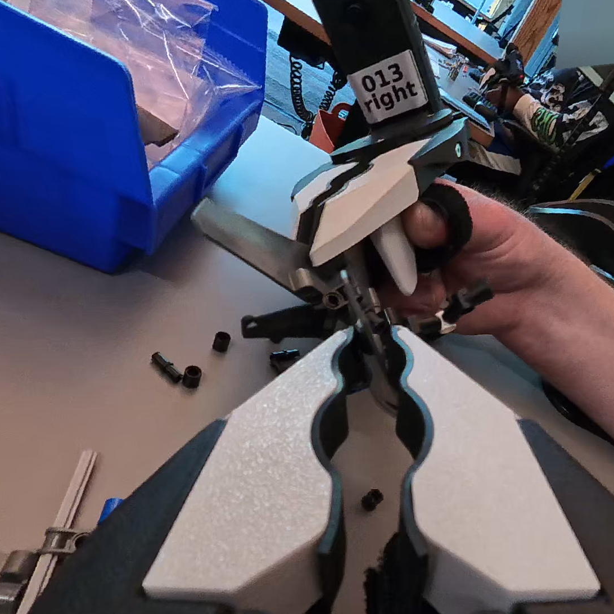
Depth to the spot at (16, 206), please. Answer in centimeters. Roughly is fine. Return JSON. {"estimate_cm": 23}
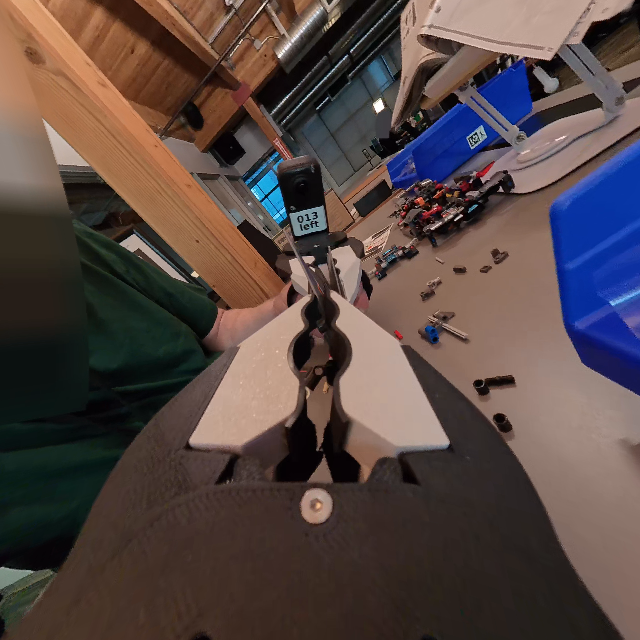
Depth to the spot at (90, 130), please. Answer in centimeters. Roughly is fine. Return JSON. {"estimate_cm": 79}
